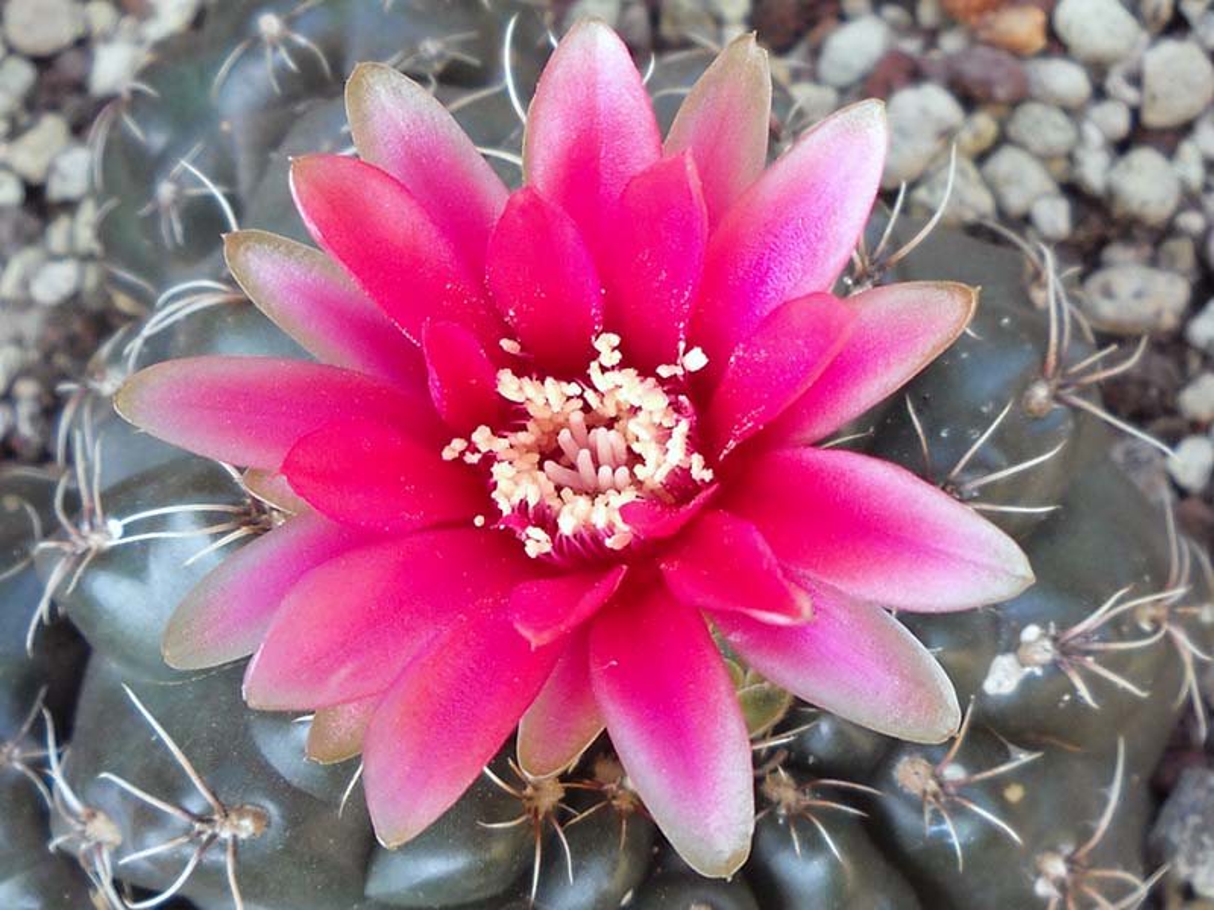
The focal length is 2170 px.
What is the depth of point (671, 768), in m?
0.100
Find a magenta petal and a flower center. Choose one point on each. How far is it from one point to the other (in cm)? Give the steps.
Magenta petal: at (257, 405), depth ≈ 10.5 cm
Flower center: at (589, 452), depth ≈ 11.4 cm
Gap in the image plane ≈ 1.6 cm
Depth gap = 11.4 - 10.5 = 0.9 cm
Straight-line distance = √(gap in the image plane² + depth gap²) = √(1.6² + 0.9²) = 1.8 cm
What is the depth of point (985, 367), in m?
0.128
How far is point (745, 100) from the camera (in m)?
0.108
